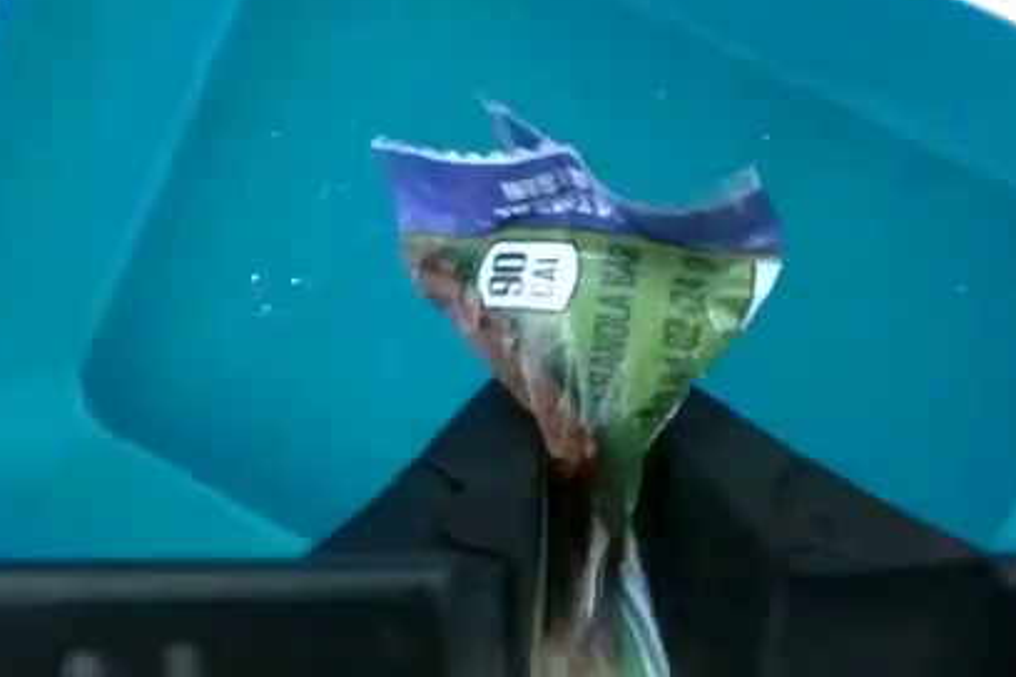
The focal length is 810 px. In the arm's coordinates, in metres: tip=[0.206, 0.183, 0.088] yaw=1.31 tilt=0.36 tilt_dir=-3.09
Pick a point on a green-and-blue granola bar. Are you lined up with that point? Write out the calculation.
Green-and-blue granola bar: at (583, 289)
Going straight down, the gripper lands at: (572, 377)
Error right in the image ≈ 0.001 m
Error up in the image ≈ 0.014 m
Image right, in the arm's axes = (cos(yaw), sin(yaw)) = (cos(1.31), sin(1.31)) = (0.258, 0.966)
Image up, in the arm's axes = (-sin(yaw), cos(yaw)) = (-0.966, 0.258)
Move = error right * image right + error up * image up = 0.001 * (0.258, 0.966) + 0.014 * (-0.966, 0.258) = (-0.013, 0.005) m
New position = tip + move = (0.206, 0.183) + (-0.013, 0.005) = (0.193, 0.188) m
Distance to move = sqrt((-0.013)^2 + 0.005^2) = 0.014 m
Lined up (within 0.02 m)? 0.014 < 0.02, so yes
